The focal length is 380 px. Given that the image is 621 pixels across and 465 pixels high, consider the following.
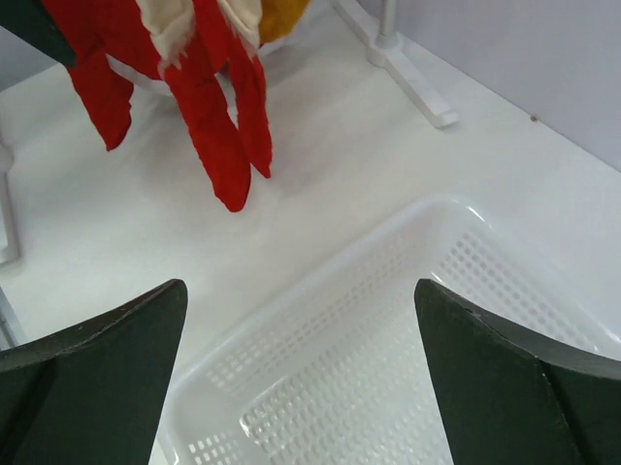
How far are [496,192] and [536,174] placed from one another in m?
0.07

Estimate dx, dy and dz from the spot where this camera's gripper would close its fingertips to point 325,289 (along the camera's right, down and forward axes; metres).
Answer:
(0.018, 0.030, 0.206)

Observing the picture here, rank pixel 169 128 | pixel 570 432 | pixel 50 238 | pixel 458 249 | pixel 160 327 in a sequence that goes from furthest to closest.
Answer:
pixel 169 128, pixel 50 238, pixel 458 249, pixel 160 327, pixel 570 432

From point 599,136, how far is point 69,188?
72.3 cm

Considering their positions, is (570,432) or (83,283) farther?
(83,283)

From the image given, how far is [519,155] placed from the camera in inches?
20.65

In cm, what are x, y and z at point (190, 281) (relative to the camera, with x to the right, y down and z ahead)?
(-14.3, 5.5, 45.3)

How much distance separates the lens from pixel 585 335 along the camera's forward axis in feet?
1.10

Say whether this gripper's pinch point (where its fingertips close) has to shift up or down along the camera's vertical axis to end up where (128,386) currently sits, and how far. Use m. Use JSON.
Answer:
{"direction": "down", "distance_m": 0.020}

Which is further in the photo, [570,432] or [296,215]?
[296,215]

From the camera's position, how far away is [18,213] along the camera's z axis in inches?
19.85

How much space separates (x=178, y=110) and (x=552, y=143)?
55.2 cm

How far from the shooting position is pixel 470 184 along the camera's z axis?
0.50 m

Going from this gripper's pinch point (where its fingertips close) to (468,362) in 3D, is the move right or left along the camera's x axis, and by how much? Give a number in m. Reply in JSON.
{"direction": "right", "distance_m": 0.046}

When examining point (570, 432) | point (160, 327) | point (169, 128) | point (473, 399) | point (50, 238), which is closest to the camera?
point (570, 432)

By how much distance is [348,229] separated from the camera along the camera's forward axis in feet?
1.57

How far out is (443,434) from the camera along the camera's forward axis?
36.7 centimetres

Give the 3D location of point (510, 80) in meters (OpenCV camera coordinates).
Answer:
(0.295, -0.229, 0.554)

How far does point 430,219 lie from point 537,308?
132mm

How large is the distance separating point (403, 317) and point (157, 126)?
445 mm

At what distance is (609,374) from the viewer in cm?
6.2

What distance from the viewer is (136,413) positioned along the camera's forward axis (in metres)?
0.10

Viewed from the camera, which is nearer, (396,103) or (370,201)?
(370,201)

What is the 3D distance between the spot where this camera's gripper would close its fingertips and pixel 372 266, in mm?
242

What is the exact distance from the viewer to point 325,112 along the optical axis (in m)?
0.57

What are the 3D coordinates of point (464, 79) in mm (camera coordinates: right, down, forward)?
(243, -246, 595)

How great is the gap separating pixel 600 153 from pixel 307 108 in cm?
41.5
